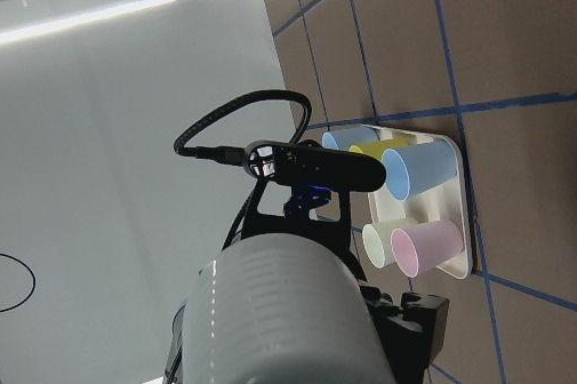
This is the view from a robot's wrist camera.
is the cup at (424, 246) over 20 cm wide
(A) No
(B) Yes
A
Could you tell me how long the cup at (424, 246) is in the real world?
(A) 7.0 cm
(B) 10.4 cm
B
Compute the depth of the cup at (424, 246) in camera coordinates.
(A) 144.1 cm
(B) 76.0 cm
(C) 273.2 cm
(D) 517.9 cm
B
